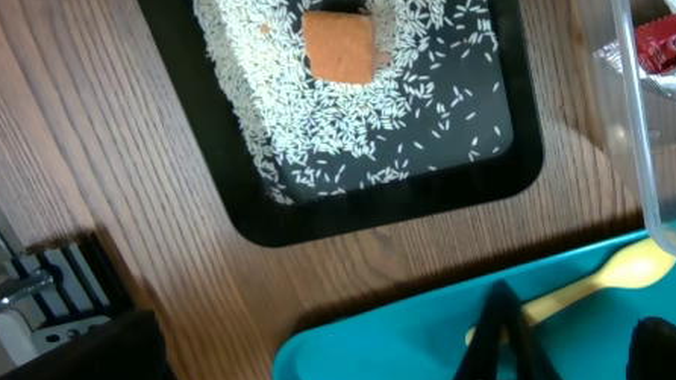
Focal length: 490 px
farther-by the surface at (300,261) vs the surface at (397,8) = 8.5 cm
the surface at (70,23) depth from viewpoint = 31.4 cm
depth at the surface at (120,242) = 37.5 cm
